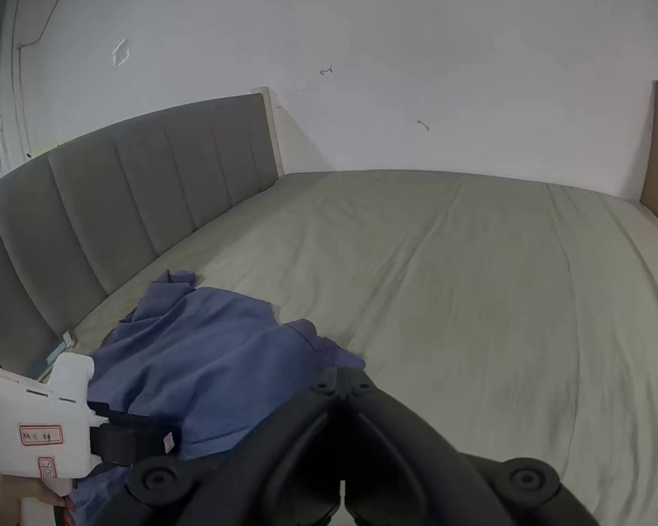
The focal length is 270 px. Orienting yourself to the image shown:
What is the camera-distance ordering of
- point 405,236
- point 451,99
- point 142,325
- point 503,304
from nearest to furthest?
point 503,304
point 142,325
point 405,236
point 451,99

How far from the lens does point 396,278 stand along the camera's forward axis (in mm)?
390

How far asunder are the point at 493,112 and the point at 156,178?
100.6 cm

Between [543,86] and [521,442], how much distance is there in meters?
0.957

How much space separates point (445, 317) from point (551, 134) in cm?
81.9

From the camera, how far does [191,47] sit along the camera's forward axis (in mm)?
890

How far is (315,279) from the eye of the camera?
41.4 centimetres

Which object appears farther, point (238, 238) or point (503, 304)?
point (238, 238)

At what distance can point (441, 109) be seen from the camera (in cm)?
73.2

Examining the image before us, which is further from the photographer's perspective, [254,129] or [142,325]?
[254,129]

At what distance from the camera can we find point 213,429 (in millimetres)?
219

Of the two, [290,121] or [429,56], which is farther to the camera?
[290,121]

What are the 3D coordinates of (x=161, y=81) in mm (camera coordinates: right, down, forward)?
(-932, -983, 1051)

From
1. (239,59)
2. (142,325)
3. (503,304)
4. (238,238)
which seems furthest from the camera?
(239,59)

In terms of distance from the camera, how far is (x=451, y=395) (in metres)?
0.222

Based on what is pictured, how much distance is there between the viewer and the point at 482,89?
637mm

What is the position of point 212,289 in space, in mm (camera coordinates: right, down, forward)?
(-190, 43, 407)

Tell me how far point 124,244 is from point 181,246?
6.09 inches

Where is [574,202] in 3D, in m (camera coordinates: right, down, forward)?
(0.696, -0.172, 0.533)

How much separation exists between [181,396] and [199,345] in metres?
0.086

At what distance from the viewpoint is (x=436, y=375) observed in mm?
245

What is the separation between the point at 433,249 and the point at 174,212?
2.086ft

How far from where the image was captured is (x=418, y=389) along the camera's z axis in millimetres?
235
